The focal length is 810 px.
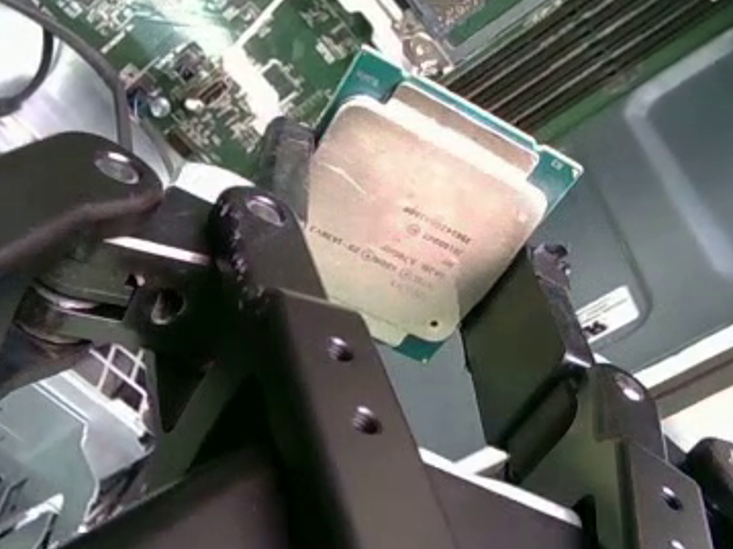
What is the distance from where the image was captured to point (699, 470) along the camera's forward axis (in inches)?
4.45

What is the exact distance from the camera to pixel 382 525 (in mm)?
69

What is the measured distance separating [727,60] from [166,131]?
0.224 metres

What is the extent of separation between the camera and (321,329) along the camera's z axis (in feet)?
0.294

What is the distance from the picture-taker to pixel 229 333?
0.098 meters

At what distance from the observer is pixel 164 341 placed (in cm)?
10.9

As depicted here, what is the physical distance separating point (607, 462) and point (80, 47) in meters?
0.271

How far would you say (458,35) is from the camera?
0.310 metres

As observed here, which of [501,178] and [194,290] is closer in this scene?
[194,290]

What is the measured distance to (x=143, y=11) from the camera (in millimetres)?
306

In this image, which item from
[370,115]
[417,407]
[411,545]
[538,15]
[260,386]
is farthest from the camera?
[538,15]

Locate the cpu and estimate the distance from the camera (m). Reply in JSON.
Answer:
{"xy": [417, 241], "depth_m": 0.148}

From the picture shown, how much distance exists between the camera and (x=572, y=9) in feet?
0.997

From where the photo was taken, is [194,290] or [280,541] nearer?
[280,541]

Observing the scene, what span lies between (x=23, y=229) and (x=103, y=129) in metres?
0.283

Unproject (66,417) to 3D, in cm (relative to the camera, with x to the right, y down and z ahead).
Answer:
(-12.0, 5.7, 31.9)

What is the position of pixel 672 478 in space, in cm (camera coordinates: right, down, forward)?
(3.8, 2.5, 10.1)

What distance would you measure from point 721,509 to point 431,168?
0.227 feet
